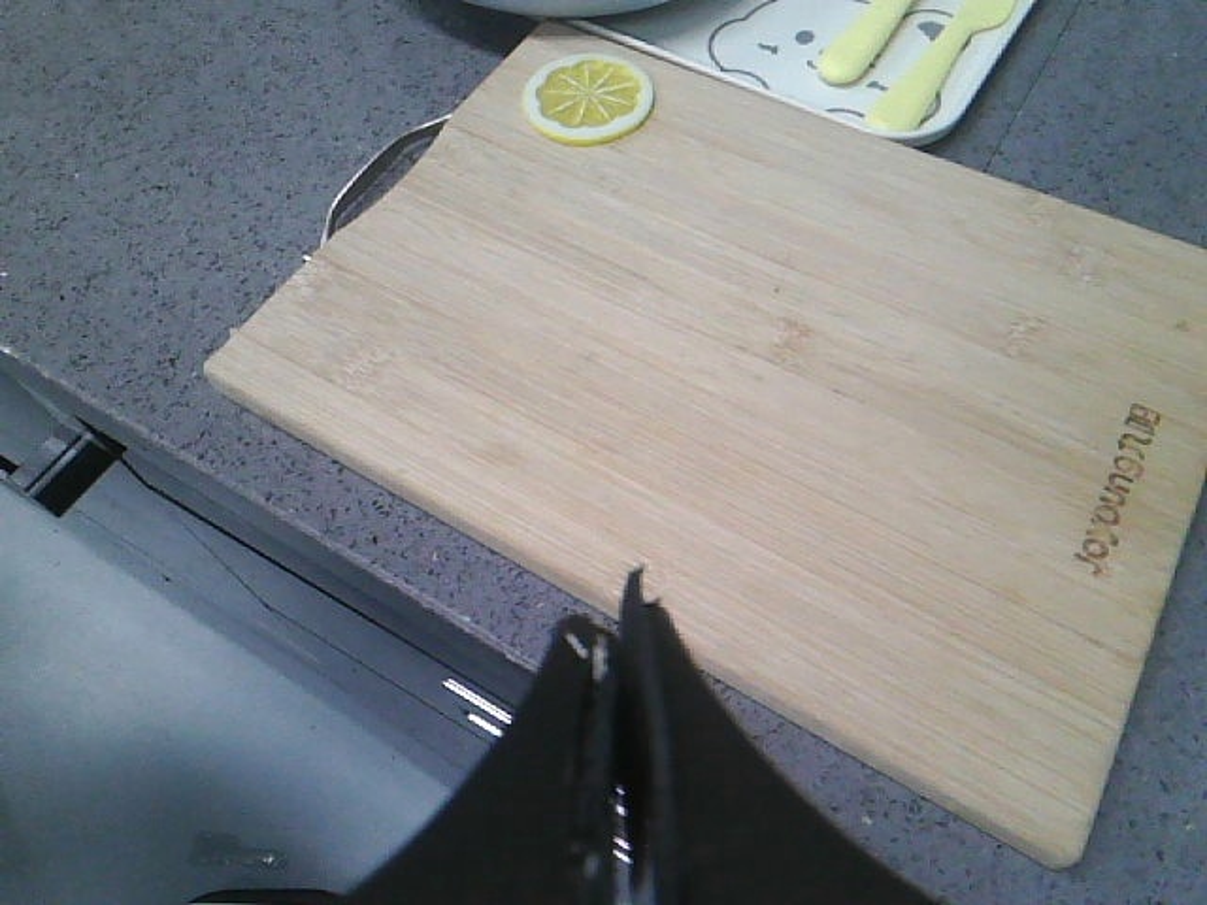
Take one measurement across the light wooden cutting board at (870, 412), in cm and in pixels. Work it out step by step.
Actual size ≈ 32.1 cm
Edges: (425, 158), (1167, 581)
Size in the image = √((1167 - 425)² + (581 - 158)²) = 854 px
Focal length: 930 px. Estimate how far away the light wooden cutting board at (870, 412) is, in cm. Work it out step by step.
Distance = focal length · actual size / size in the image = 930 · 32.1 / 854 = 35.0 cm
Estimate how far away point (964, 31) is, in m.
0.450
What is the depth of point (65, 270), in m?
0.400
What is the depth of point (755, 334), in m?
0.348
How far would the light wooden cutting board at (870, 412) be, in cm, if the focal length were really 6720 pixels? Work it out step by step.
Distance = focal length · actual size / size in the image = 6720 · 32.1 / 854 = 252.6 cm
